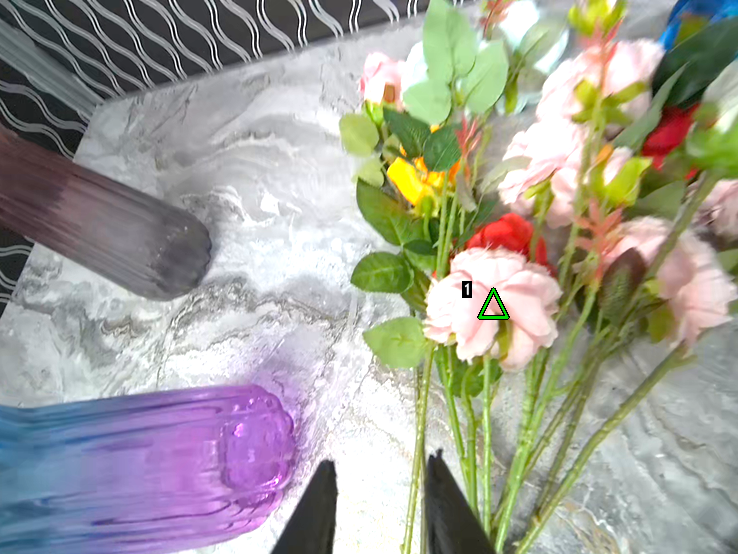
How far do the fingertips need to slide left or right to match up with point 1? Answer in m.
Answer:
right: 0.060 metres
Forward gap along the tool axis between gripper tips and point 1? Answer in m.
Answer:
0.101 metres
